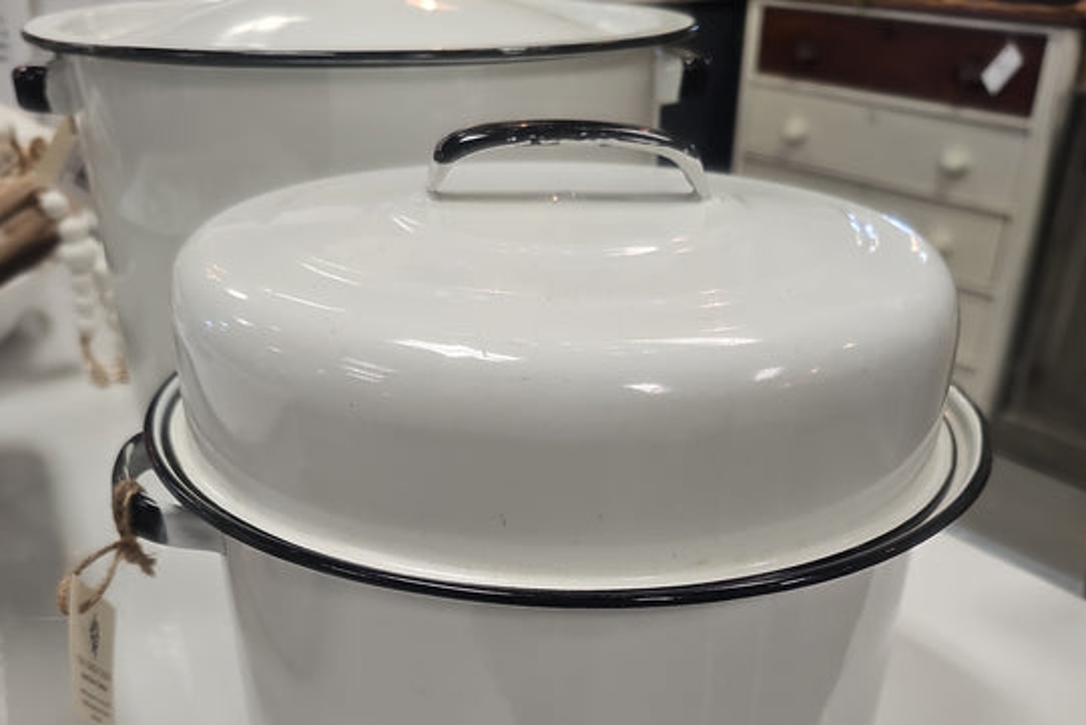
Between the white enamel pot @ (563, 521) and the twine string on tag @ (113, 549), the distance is 0.184 m.
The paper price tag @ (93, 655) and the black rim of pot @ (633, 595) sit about 0.216 m from each other.
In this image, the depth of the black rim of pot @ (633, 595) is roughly 0.488 m.
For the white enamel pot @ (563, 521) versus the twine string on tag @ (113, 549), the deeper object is the twine string on tag.
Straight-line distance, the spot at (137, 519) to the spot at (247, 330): 0.100 m.
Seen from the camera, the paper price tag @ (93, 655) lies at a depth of 0.596 m.
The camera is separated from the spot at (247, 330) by 0.510 m.
